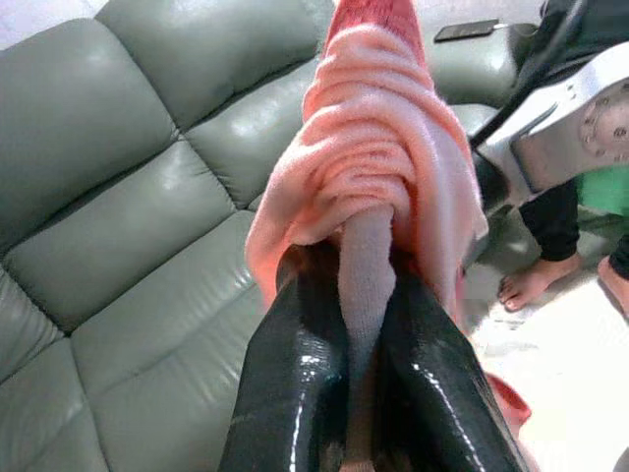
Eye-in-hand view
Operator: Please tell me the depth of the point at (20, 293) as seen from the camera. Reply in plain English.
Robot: Somewhere near 86.3 centimeters.
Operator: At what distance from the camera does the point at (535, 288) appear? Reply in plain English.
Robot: 98.3 centimeters from the camera.
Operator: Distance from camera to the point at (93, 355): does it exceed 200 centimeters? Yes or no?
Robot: no
